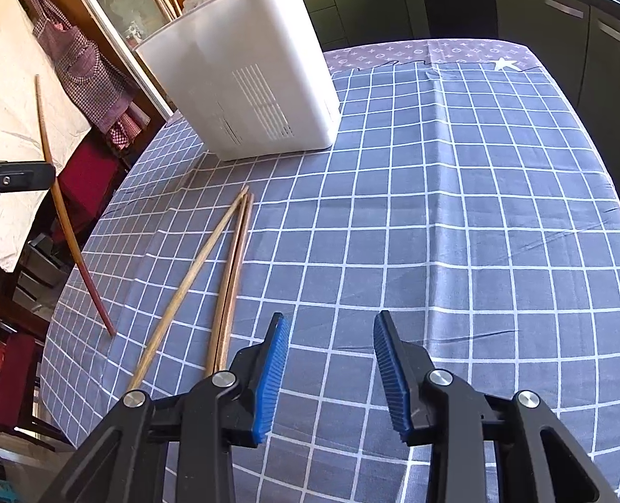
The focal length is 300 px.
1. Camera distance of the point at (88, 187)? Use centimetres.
I'd say 106.6 centimeters.
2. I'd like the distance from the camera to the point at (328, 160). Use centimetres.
Its depth is about 24.6 centimeters.
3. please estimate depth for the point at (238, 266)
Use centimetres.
The depth is 21.4 centimeters.
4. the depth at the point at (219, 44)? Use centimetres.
Roughly 17.2 centimeters from the viewpoint.
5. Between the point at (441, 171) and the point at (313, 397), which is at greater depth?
The point at (441, 171).
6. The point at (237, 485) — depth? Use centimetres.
The depth is 13.4 centimeters.
